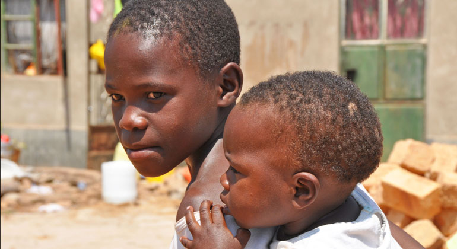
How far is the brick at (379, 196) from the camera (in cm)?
445.7
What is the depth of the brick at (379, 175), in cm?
482.4
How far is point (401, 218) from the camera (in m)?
4.31
